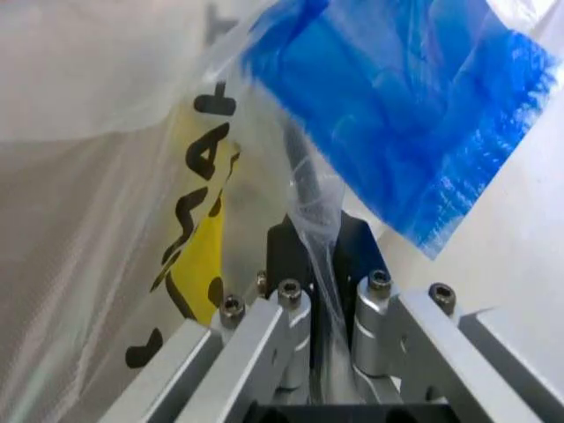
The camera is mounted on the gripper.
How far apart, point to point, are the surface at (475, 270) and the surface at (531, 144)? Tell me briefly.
~12.5 cm
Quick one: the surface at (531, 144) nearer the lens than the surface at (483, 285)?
Yes
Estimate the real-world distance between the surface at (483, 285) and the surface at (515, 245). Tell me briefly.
~5.2 cm
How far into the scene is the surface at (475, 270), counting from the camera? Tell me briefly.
35.2 cm.
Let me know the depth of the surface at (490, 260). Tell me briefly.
It's roughly 33.8 cm from the lens.
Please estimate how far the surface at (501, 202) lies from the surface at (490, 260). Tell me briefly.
Estimated: 5.6 cm.
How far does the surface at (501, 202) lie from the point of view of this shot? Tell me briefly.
It's roughly 31.8 cm from the lens.
